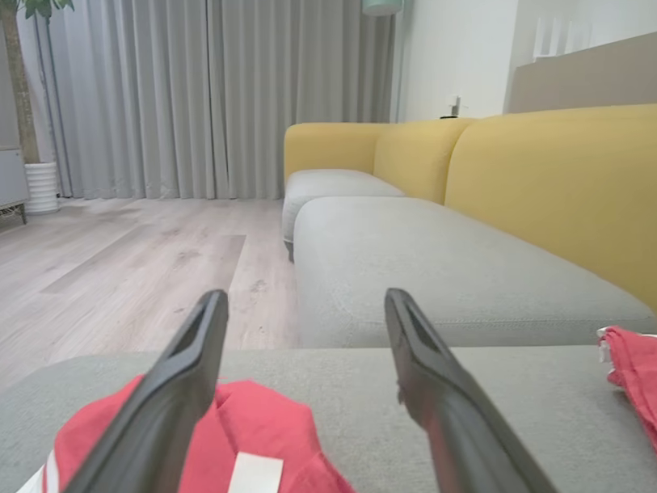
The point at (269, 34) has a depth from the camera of 334 cm.
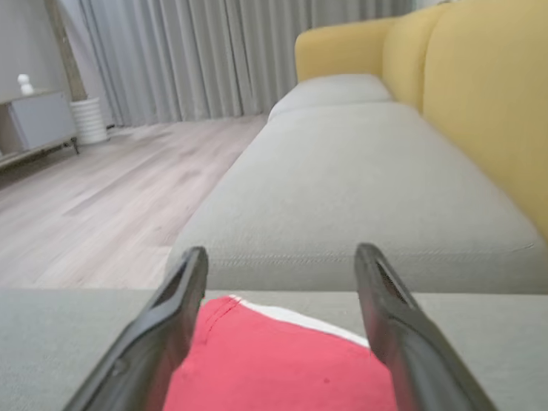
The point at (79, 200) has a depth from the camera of 188 cm.
